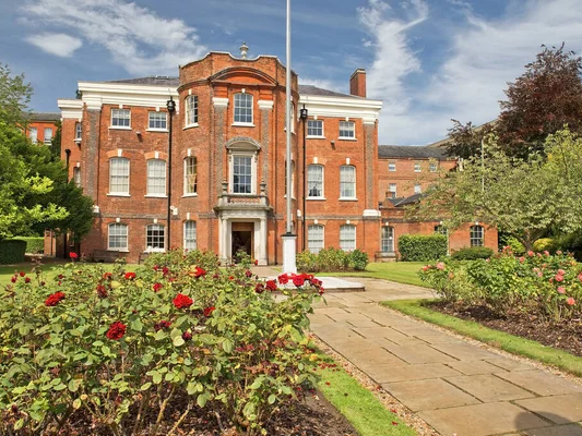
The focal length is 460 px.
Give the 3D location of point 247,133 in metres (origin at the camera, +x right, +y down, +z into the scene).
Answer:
(-2.52, -4.89, 26.38)

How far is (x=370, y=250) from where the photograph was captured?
29871 millimetres

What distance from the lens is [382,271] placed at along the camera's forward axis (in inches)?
840

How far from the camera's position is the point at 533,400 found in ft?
15.5

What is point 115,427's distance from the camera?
320cm

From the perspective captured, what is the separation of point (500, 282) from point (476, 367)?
2.70 m

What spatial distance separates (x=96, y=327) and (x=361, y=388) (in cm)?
301

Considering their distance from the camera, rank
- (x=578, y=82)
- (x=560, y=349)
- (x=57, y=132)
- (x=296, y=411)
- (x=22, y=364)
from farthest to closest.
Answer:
(x=57, y=132) → (x=578, y=82) → (x=560, y=349) → (x=296, y=411) → (x=22, y=364)

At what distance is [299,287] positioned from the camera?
4.14 meters

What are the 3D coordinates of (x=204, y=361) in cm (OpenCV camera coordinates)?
(-61, 102, 325)

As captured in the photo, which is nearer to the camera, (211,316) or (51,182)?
(211,316)

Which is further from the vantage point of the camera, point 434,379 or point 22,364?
point 434,379

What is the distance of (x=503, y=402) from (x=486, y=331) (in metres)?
3.31

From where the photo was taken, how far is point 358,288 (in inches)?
539

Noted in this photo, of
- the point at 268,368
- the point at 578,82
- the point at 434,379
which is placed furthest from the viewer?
the point at 578,82

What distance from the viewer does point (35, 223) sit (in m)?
25.3

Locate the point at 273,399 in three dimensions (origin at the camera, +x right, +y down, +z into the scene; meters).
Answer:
(-0.11, 1.20, 3.00)

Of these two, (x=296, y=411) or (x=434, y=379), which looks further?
(x=434, y=379)

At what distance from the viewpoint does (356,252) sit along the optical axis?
21.5 meters

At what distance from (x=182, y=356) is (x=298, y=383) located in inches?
35.1

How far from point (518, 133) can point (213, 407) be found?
1391 inches

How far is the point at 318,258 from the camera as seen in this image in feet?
70.2

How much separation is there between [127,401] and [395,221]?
31500mm
